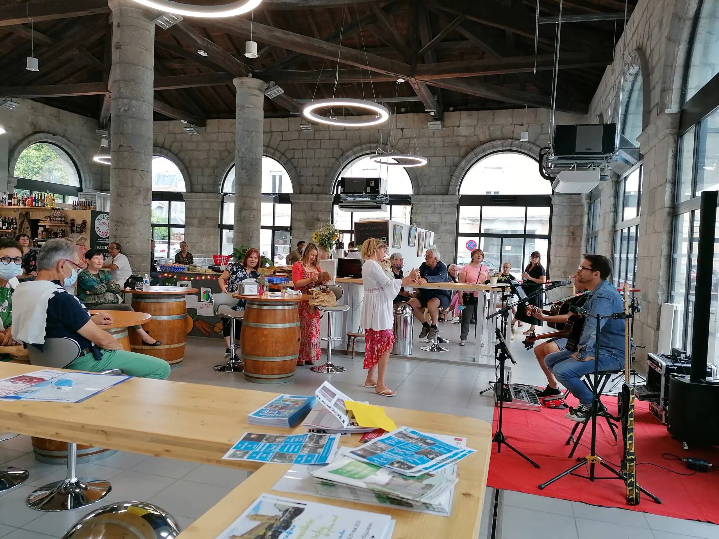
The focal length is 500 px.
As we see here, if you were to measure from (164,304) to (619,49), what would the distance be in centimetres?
891

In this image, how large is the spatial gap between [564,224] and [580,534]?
12195 millimetres

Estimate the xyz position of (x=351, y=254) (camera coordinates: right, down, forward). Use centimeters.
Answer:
(-12, -23, 757)

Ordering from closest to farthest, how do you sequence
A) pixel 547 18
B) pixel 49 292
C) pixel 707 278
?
pixel 49 292 → pixel 707 278 → pixel 547 18

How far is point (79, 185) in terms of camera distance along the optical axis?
55.3 ft

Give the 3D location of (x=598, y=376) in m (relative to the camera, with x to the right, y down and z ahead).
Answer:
(1.71, 0.76, 3.55)

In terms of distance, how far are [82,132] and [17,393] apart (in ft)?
58.2

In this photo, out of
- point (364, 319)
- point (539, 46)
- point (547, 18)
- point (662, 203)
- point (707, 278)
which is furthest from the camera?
point (539, 46)

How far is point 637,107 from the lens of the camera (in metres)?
8.70

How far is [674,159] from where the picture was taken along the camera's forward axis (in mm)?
5773

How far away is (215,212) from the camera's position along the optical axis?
16562 mm

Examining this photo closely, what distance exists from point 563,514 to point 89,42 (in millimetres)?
14763

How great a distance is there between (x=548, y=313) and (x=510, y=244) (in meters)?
9.99

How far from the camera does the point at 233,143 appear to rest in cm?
1658

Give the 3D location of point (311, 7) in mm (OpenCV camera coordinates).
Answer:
(-902, -4975, 9438)

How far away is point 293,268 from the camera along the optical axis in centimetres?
607

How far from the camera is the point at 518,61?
10234 mm

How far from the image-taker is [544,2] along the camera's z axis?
9359 millimetres

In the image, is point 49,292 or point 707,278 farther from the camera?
point 707,278

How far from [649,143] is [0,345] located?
24.0 feet

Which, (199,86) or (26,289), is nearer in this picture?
(26,289)

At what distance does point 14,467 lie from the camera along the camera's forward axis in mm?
3094

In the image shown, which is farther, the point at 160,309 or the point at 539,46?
the point at 539,46
